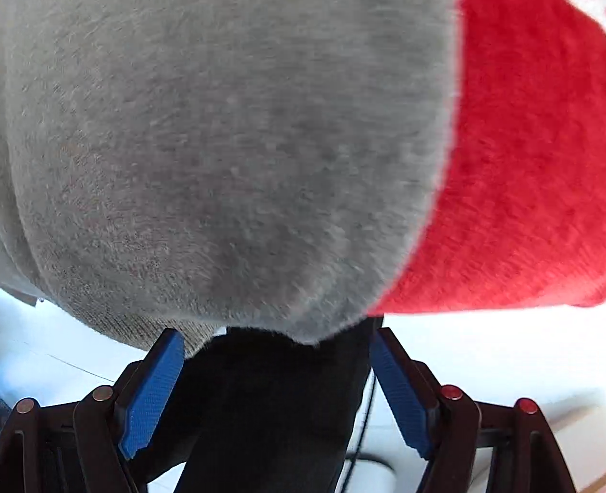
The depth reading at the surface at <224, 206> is 0.08 m.
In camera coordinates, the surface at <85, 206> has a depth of 0.08 m.
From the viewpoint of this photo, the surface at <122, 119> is 0.07 m away.
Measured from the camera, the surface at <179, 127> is 0.07 m away.
